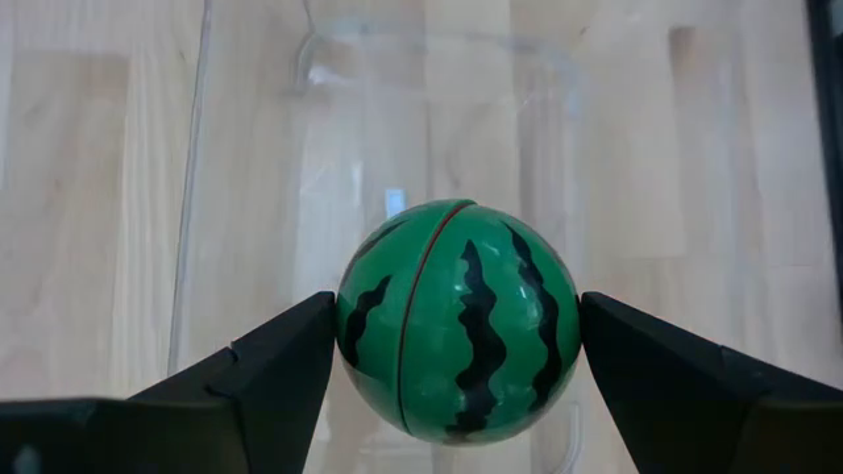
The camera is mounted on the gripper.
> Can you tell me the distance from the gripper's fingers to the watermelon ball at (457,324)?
0.026 m
